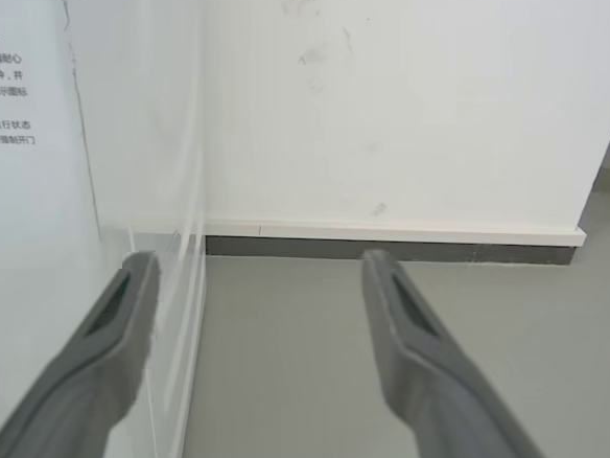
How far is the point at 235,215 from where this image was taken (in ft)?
3.033

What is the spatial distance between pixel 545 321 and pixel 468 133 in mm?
327

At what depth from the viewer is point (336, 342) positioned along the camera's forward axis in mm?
784

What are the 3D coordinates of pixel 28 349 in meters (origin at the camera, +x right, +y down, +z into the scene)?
(-0.151, 0.066, 0.268)

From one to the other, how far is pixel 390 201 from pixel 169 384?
1.840 feet

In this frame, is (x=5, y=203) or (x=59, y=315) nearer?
(x=5, y=203)

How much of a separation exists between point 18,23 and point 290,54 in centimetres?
63.8

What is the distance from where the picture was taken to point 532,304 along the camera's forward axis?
0.897 metres

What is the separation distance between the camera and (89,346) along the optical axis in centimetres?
8.1

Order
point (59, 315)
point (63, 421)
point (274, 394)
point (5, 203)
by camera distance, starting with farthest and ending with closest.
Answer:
1. point (274, 394)
2. point (59, 315)
3. point (5, 203)
4. point (63, 421)

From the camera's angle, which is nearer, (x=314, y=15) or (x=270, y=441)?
(x=270, y=441)

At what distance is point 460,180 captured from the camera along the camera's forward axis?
907 millimetres

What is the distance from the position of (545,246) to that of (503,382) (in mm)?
337

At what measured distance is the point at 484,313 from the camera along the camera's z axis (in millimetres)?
875

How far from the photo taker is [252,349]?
0.757m

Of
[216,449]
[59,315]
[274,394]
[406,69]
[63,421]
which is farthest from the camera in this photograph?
[406,69]

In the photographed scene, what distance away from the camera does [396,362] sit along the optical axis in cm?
9.0

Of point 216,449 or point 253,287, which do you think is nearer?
point 216,449

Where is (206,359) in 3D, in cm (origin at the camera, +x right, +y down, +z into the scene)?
(-14.3, 18.8, 73.6)

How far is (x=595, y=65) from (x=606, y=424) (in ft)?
1.698

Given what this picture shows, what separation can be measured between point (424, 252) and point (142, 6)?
2.454ft

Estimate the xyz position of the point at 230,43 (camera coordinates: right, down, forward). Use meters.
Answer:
(-0.113, -0.280, 0.774)

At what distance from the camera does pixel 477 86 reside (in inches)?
32.52
